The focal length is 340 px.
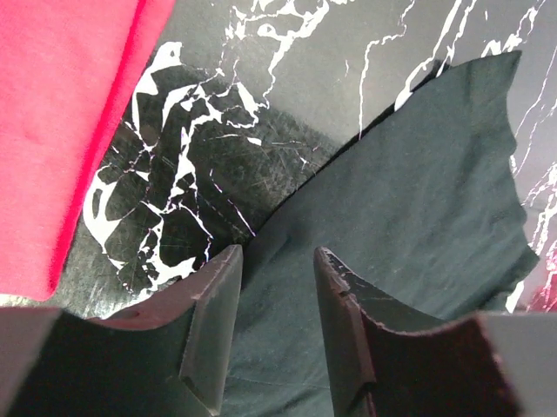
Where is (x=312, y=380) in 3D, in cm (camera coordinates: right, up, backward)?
(1.9, -9.9, -19.6)

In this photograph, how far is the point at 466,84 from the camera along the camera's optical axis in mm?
179

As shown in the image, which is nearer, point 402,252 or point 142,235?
point 142,235

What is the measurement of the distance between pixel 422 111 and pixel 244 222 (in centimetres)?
10.8

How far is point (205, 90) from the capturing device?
12.8 cm

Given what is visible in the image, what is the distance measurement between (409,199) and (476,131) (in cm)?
5.7

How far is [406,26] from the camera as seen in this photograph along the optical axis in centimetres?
15.8

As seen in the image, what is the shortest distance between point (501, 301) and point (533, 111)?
0.142m

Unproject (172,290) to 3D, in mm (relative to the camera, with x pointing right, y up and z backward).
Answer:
(-29, -22, -93)

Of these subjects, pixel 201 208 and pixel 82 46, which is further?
pixel 201 208

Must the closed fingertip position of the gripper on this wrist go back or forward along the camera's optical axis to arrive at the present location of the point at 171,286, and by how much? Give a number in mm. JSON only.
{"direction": "back", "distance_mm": 53}

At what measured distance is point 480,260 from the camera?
0.237m

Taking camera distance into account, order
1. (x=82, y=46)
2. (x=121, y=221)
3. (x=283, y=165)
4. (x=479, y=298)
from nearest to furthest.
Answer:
(x=82, y=46), (x=121, y=221), (x=283, y=165), (x=479, y=298)

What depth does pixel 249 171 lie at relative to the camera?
14.5cm

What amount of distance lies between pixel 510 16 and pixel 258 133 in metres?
0.160

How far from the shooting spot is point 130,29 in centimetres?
10.0

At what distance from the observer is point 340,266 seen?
119 millimetres

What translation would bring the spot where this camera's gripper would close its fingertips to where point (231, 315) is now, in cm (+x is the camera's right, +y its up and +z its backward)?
(-1.8, -2.5, 0.6)

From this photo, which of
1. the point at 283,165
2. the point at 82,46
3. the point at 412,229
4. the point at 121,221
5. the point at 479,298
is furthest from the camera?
the point at 479,298

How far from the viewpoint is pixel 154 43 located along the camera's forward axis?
0.112m

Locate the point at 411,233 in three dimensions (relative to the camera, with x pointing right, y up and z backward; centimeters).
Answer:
(7.8, -1.3, -20.0)

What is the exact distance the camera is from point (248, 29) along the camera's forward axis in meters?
0.128

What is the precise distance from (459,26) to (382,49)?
2.01 inches

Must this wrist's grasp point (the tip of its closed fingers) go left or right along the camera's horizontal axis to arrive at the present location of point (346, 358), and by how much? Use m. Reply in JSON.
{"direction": "right", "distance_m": 0.020}

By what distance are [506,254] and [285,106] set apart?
0.690 feet

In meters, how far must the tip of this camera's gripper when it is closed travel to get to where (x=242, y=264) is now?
0.016

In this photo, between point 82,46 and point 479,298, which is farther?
point 479,298
